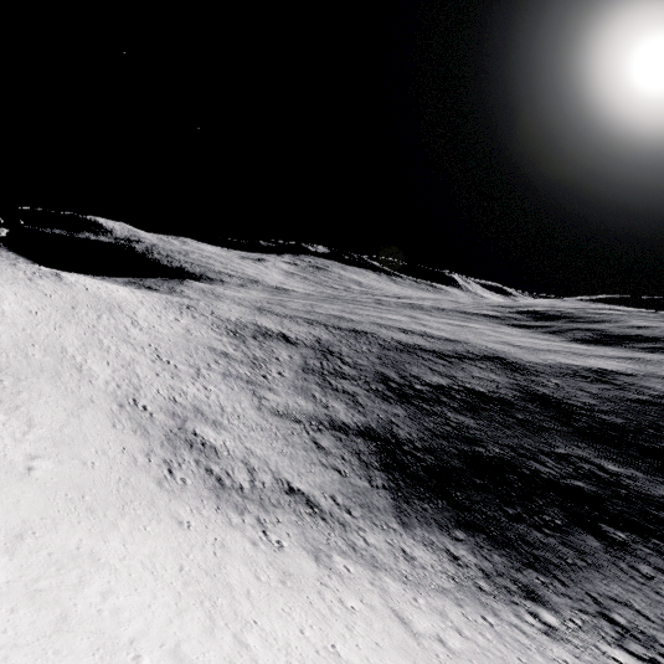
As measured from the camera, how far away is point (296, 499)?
1243 inches

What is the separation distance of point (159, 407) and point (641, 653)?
119ft

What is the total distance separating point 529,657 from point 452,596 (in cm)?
486

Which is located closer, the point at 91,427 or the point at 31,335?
the point at 91,427

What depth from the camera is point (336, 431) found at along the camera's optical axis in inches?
1723

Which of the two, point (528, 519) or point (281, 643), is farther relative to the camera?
point (528, 519)

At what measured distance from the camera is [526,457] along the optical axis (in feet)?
146

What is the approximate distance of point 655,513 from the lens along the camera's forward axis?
36915 mm

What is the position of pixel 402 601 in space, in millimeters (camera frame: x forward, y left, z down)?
(24232, -4062, 15668)

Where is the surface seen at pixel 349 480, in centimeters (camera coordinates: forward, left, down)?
(3646, -147, 1330)

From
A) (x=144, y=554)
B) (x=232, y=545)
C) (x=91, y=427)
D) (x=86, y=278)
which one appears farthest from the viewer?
(x=86, y=278)

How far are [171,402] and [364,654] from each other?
25579mm

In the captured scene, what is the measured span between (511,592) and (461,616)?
559 cm

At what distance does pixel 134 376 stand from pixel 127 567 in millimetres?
23078

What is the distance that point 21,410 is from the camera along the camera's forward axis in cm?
2571

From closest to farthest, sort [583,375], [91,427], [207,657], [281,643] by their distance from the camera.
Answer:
[207,657] < [281,643] < [91,427] < [583,375]

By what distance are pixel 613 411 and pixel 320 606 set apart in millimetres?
53246

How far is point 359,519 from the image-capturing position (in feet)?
106

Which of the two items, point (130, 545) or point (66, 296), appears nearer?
point (130, 545)

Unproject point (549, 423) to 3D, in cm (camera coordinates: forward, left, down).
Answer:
(5253, -2765, 1167)

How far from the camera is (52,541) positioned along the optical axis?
17.3 m

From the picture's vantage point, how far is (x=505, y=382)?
2604 inches

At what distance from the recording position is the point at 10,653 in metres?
11.3
